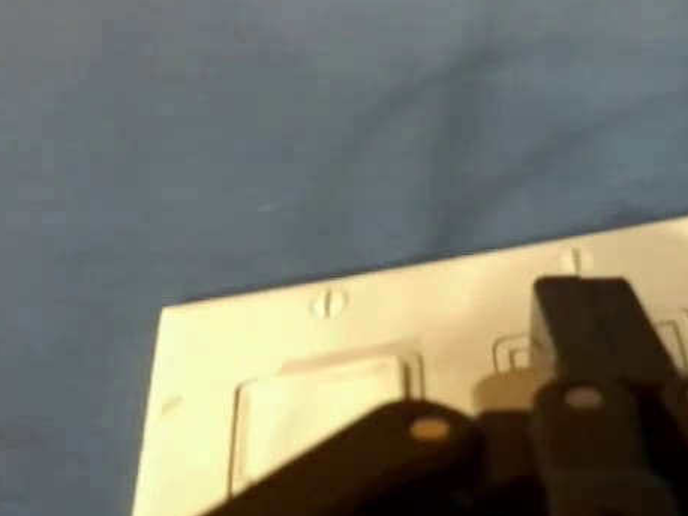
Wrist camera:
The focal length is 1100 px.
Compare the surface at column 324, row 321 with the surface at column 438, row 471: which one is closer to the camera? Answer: The surface at column 438, row 471.
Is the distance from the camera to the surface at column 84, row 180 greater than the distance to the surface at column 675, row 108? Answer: Yes.
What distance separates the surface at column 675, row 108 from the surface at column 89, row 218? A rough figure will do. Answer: About 128mm.
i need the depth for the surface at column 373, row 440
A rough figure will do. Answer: About 118mm.
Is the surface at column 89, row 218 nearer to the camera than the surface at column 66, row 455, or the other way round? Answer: The surface at column 66, row 455.
